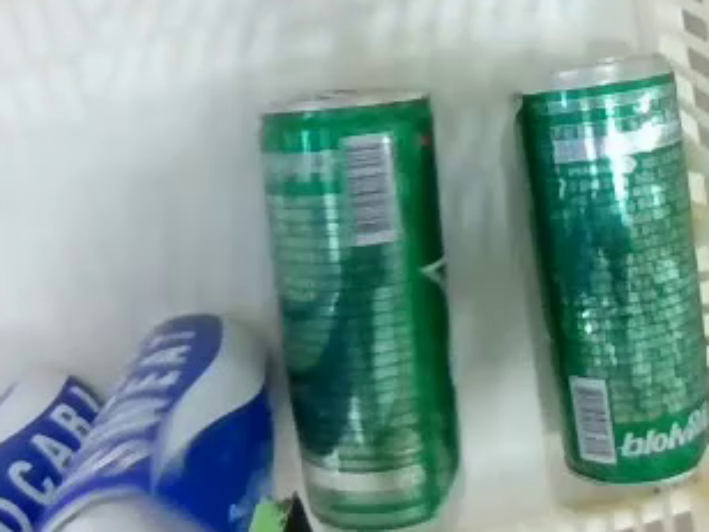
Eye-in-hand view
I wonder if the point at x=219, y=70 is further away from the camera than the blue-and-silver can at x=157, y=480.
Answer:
yes
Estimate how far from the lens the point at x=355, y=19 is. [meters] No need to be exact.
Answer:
0.26
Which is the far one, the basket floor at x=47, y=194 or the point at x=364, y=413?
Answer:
basket floor at x=47, y=194
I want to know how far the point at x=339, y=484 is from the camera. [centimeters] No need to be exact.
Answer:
24
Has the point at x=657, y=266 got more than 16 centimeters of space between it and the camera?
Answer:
yes
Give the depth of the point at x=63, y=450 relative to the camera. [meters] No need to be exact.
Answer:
0.22
